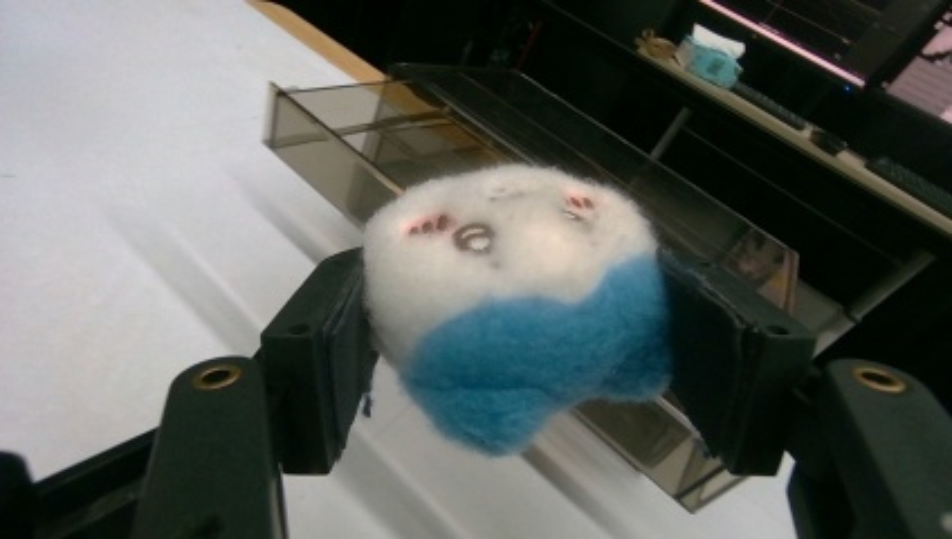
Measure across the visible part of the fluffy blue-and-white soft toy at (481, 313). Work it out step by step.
Real size ≈ 5.4 cm
Opposite edges: (375, 334), (661, 279)
Size in the image = √((661 − 375)² + (334 − 279)²) = 291 px
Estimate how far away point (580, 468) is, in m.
0.242
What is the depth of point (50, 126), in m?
0.271
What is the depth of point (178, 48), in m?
0.398
